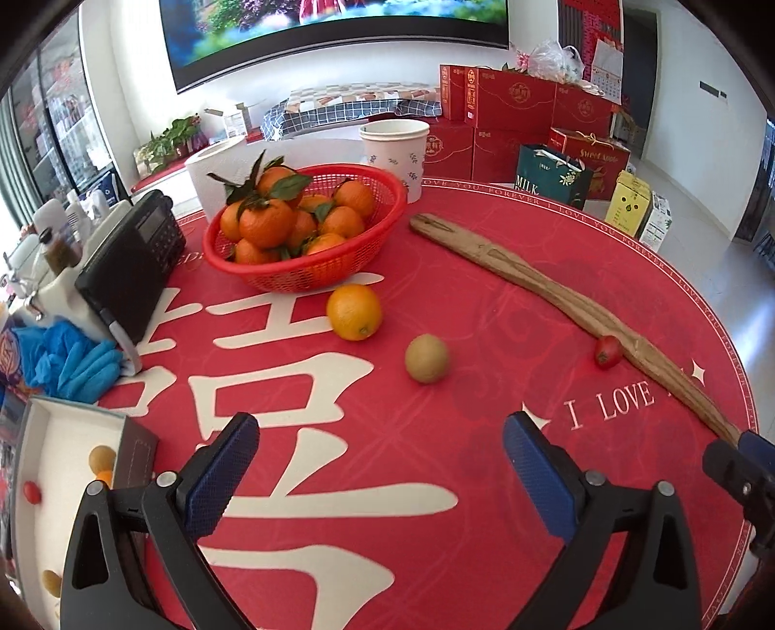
Input: Between the long wooden paddle and the paper cup, which would min() with key set to pixel x return, the long wooden paddle or the paper cup?
A) the long wooden paddle
B) the paper cup
Output: B
Input: If the camera rolled a half turn around its lens axis, which side of the image would the long wooden paddle be on, right or left?
A) left
B) right
Output: A
Input: Which direction, right or left, would the black radio need to go to end up on the other side of the paper cup as seen by the camera?
A) right
B) left
Output: A
Input: Would the black radio survive a crop that discards the left half of the image?
A) no
B) yes
Output: A
